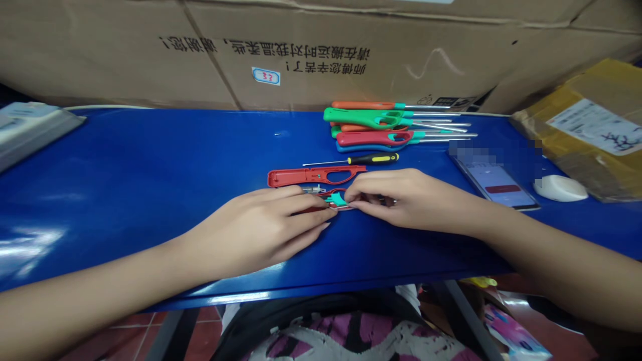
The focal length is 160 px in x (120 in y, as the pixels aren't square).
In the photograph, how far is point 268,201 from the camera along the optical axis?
5.63 inches

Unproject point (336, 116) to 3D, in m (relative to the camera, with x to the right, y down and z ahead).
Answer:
(0.016, -0.138, 0.261)

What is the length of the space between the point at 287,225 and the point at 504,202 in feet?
1.041

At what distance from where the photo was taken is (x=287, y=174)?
24.3 centimetres

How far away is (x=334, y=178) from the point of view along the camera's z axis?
24.9 centimetres

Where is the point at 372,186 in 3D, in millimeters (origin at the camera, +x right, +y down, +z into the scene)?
(46, 8, 158)

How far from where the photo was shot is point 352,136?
0.262 metres

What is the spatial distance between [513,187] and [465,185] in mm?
71

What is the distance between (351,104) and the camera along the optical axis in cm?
30.9

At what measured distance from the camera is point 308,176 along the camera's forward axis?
244 millimetres

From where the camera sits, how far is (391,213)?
6.65 inches

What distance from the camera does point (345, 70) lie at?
26.7cm

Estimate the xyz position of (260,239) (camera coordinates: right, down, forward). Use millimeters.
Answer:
(-50, 59, 122)

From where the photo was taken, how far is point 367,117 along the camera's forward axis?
0.271 meters

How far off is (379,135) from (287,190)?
0.201 m

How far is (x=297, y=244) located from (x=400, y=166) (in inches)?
9.02

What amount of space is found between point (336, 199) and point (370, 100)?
28.4cm
